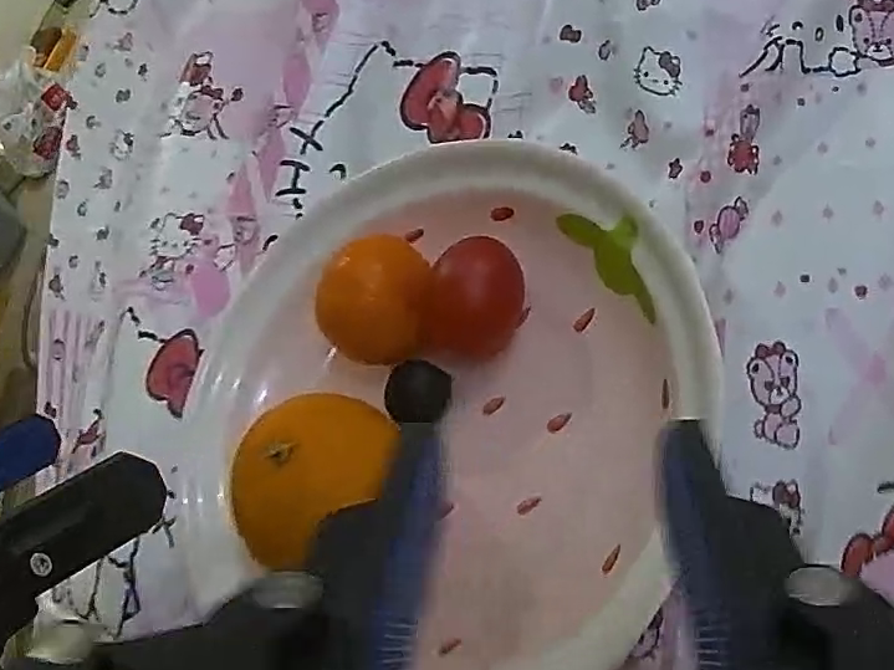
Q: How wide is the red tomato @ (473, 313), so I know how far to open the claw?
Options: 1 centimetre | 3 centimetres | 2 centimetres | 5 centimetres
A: 3 centimetres
